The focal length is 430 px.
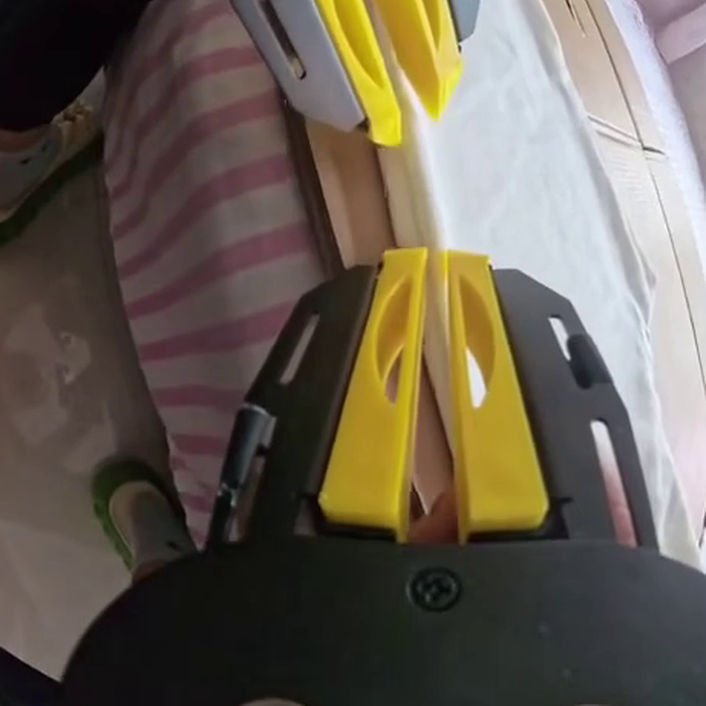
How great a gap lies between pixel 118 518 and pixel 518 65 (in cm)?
100.2

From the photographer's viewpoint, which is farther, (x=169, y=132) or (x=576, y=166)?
(x=576, y=166)

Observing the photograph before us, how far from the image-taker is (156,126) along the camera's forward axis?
33.0cm

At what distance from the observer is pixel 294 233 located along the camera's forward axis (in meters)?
0.281

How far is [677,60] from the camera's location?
177.9 centimetres

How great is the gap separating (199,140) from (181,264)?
12.4 centimetres

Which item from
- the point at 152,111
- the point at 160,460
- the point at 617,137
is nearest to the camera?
the point at 152,111

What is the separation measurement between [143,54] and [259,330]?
0.297 m

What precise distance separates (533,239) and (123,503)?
0.848 m

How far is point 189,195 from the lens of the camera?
1.043 feet

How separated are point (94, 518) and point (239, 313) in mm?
817

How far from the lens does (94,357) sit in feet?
2.722

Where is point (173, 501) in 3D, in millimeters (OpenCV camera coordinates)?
(-359, 302, 823)

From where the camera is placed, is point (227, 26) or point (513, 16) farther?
point (513, 16)

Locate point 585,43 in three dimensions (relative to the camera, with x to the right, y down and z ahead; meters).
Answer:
(0.473, -0.635, 0.645)

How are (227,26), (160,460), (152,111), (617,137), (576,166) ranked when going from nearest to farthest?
(227,26) → (152,111) → (576,166) → (617,137) → (160,460)

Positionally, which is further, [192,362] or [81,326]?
[81,326]

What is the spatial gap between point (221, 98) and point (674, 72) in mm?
3087

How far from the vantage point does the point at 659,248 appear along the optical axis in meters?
0.741

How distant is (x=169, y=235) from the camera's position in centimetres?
38.1

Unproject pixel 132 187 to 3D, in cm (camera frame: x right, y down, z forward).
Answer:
(-25.5, -16.9, 43.3)

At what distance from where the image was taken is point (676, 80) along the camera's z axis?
6.061ft

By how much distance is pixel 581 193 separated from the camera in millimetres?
429
